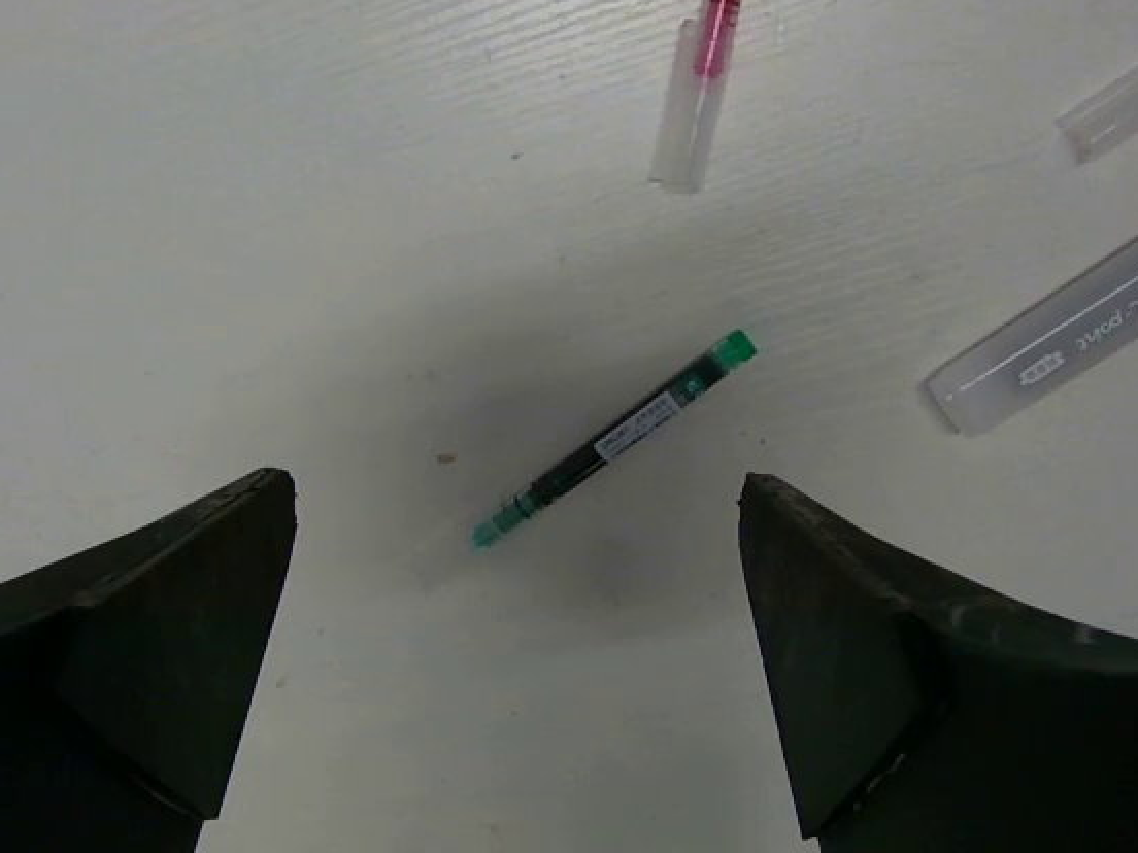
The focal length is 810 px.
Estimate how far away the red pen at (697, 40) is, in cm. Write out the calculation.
Real span ≈ 1.5 cm
Opposite edges: (678, 36), (731, 47)
Span in the image = √((731 − 678)² + (47 − 36)²) = 54 px
Depth = focal length × real span / span in the image = 810 × 1.5 / 54 = 22.5 cm
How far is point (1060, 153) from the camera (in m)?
0.224
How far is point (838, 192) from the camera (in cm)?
23.3
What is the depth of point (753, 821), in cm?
31.3
